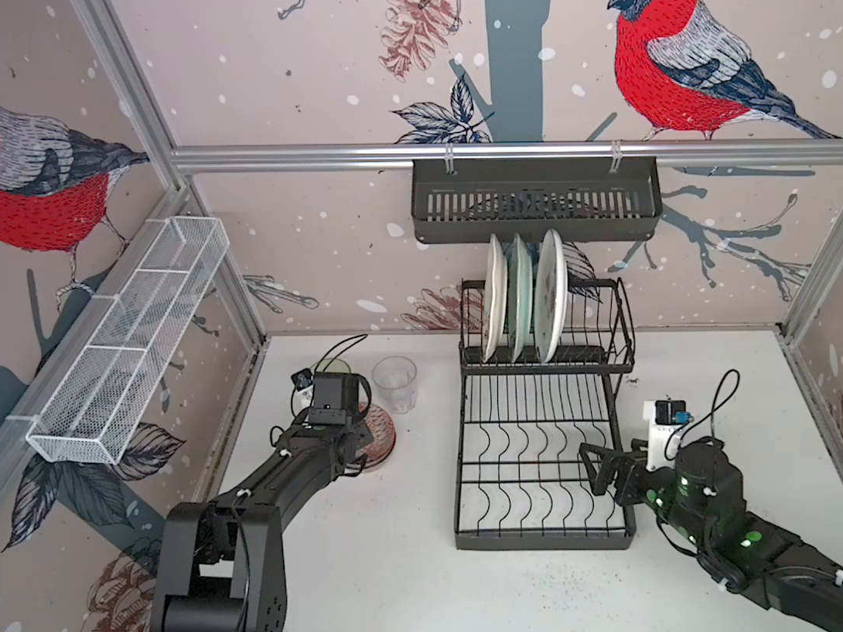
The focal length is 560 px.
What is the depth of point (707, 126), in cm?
94.3
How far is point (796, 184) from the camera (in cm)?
102.0
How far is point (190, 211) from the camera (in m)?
0.994
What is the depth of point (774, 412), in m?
1.088
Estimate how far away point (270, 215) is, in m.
1.059
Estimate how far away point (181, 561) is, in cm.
47.2
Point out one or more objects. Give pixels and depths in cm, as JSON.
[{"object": "pale green plate", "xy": [520, 278], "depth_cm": 78.0}, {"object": "horizontal aluminium frame bar", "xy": [183, 155], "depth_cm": 94.4}]
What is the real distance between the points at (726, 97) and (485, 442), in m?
0.702
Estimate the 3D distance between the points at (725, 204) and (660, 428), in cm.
55.6
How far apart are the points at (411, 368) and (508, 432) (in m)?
0.220
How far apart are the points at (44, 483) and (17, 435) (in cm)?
11.2
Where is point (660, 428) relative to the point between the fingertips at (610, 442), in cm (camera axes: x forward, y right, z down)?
-10.3, 4.3, -3.0
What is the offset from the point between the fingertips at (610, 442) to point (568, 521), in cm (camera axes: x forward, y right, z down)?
10.6, -4.8, 14.2
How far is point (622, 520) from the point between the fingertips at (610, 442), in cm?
18.8
